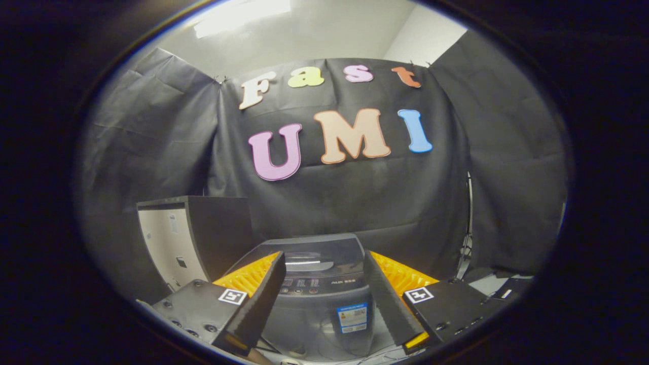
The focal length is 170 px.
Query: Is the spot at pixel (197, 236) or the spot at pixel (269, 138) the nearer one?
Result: spot at pixel (197, 236)
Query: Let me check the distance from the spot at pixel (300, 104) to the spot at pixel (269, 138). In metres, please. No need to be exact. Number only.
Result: 0.28
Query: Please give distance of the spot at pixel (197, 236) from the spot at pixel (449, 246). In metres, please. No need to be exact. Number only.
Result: 1.18
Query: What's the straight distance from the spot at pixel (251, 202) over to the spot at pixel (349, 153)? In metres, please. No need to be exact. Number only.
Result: 0.59
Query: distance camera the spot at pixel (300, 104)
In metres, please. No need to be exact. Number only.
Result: 0.81
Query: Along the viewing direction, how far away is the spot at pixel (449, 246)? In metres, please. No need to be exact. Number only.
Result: 0.75
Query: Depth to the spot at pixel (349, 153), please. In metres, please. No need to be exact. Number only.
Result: 0.76
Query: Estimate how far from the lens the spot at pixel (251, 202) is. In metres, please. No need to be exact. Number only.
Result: 0.83
